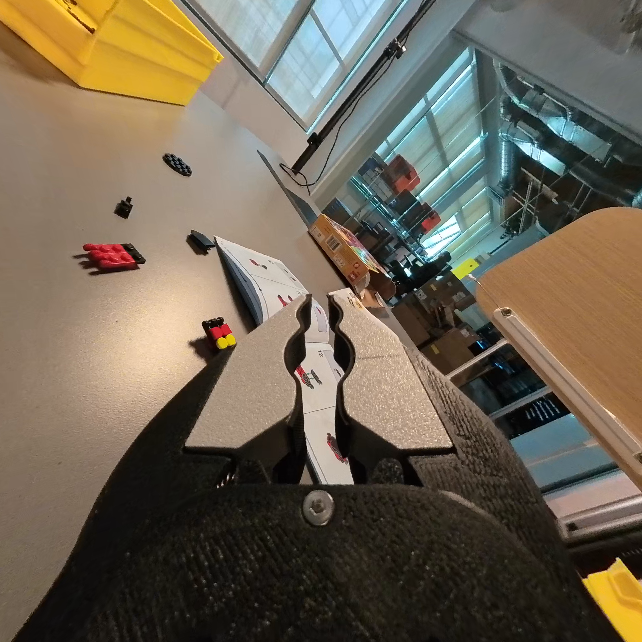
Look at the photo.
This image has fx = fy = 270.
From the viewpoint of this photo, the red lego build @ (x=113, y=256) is 16.7 cm away.
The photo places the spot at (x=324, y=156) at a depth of 330.4 cm.
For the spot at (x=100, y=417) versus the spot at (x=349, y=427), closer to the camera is the spot at (x=349, y=427).
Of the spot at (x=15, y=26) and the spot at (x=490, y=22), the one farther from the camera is the spot at (x=490, y=22).
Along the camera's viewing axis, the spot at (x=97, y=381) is 12.8 cm out.
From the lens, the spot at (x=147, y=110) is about 36.3 cm away.
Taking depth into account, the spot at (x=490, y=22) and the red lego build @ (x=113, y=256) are 398.5 cm apart.
